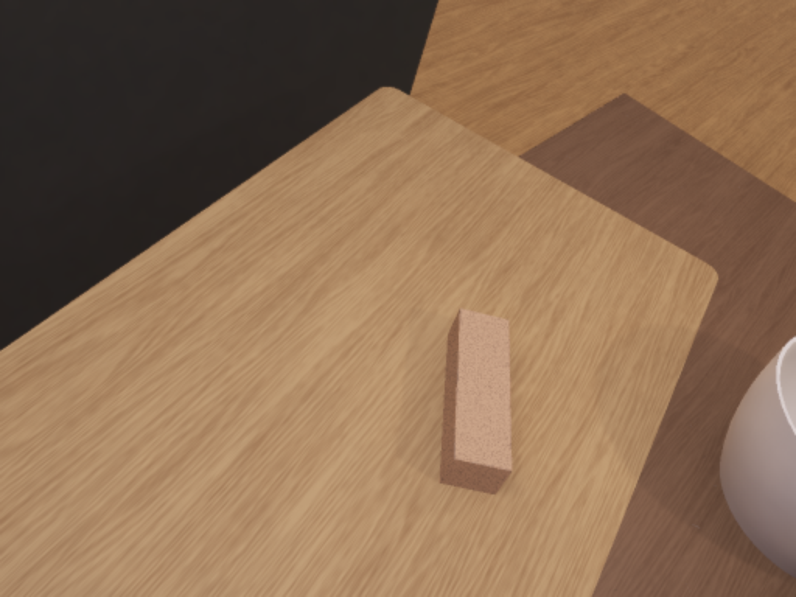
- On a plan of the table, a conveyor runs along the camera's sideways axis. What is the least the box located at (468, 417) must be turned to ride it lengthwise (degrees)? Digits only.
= 85
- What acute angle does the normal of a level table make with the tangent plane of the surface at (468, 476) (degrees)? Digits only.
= 0
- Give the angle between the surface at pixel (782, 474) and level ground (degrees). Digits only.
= 86
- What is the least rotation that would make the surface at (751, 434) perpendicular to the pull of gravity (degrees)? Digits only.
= 84
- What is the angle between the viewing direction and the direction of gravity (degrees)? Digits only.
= 45
